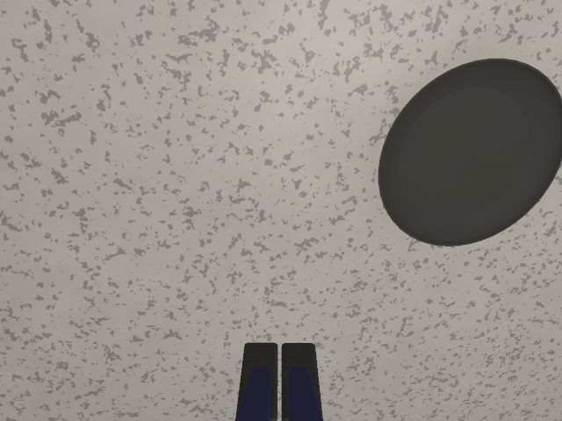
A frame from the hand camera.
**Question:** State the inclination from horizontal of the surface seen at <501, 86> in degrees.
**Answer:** 23

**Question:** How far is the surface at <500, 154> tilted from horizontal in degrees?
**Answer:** 0

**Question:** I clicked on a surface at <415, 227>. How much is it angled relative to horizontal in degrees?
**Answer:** 35

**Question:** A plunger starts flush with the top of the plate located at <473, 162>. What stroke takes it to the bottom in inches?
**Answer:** 0.6

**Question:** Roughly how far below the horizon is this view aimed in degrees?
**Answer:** 63

